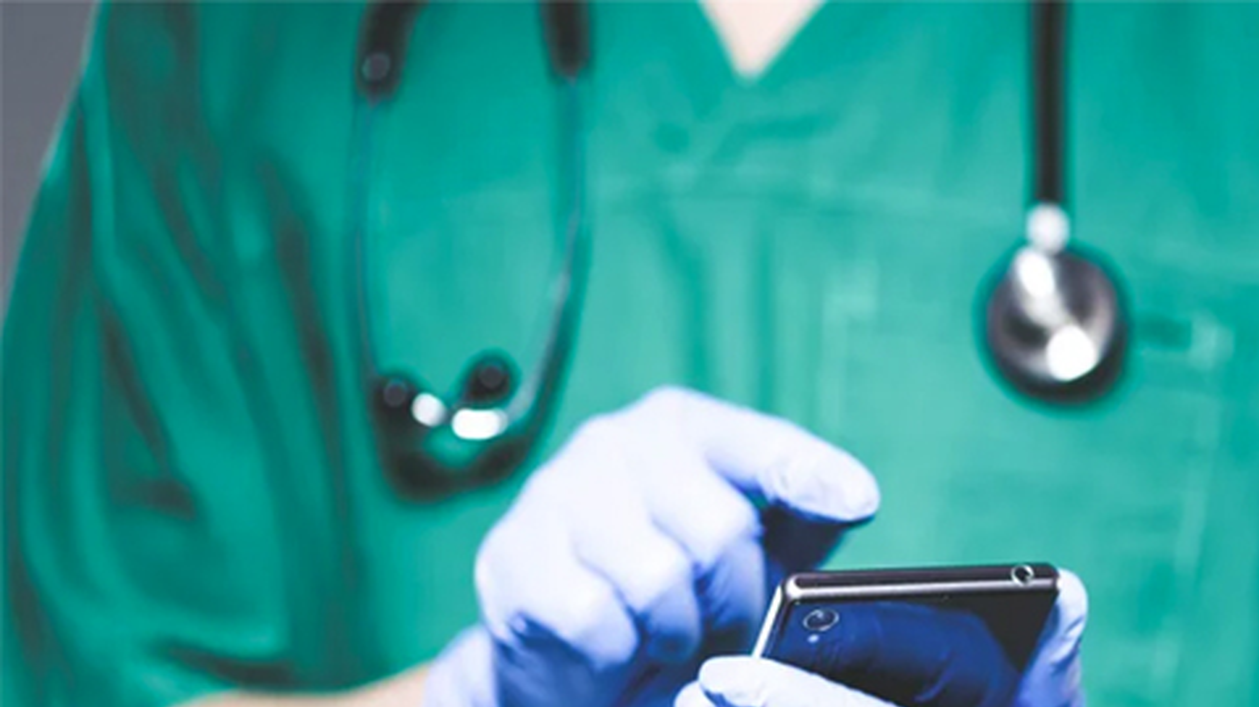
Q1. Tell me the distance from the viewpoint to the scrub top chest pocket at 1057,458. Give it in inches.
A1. 33.6 in

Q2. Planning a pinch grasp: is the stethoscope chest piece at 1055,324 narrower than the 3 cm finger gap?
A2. nope

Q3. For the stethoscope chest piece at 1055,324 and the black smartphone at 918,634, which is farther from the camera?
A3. the stethoscope chest piece

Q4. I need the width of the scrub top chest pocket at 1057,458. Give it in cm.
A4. 12.0 cm

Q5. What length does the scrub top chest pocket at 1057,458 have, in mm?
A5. 187 mm

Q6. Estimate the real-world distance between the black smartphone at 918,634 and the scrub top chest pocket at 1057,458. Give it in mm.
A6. 141 mm

